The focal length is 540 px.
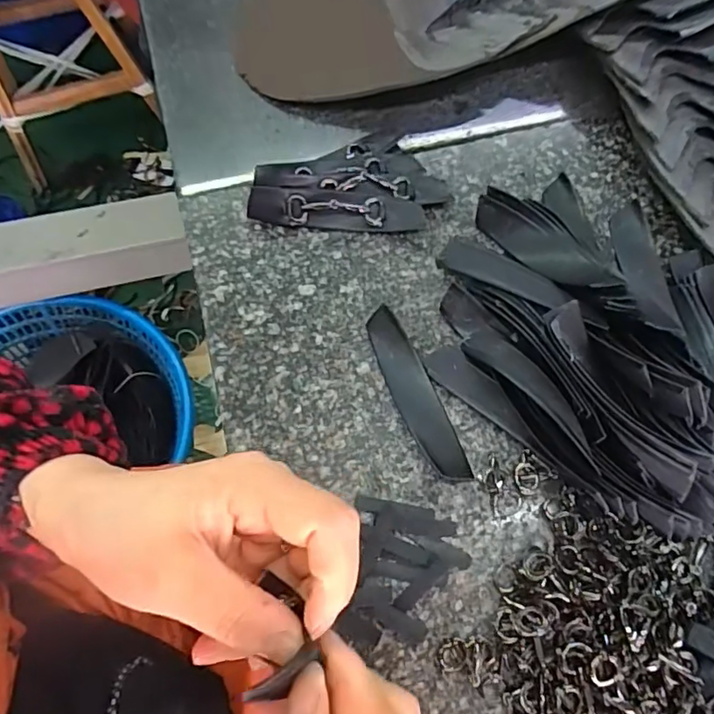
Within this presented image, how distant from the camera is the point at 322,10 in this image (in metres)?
0.463

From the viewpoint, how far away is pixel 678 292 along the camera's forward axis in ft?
1.092

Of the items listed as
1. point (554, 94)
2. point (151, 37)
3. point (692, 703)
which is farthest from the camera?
point (151, 37)

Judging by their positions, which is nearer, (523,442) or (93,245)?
(523,442)

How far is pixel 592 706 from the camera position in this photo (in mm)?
248

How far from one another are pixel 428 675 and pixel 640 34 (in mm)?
493

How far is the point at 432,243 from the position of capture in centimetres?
38.0

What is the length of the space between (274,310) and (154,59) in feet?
0.844

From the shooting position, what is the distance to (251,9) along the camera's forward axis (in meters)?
0.478

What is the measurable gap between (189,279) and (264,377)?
943 millimetres

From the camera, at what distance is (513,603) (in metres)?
0.277

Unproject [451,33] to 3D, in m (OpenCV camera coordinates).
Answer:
(0.078, -0.255, 0.442)

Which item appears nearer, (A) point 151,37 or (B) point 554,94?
(B) point 554,94

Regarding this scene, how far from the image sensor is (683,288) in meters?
0.330

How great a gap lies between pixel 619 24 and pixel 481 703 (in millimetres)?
500

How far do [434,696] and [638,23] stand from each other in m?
0.509

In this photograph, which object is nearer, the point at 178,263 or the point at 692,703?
the point at 692,703

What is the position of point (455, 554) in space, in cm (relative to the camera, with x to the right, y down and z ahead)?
(5.7, 11.3, 29.5)

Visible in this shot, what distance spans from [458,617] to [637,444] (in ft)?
0.445

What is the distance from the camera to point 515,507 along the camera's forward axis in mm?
303

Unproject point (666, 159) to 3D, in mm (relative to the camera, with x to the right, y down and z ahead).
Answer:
(227, -144, 381)

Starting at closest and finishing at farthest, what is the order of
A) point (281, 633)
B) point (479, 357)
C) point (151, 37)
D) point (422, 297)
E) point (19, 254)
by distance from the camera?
1. point (281, 633)
2. point (479, 357)
3. point (422, 297)
4. point (151, 37)
5. point (19, 254)

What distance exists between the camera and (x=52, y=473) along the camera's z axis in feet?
0.769
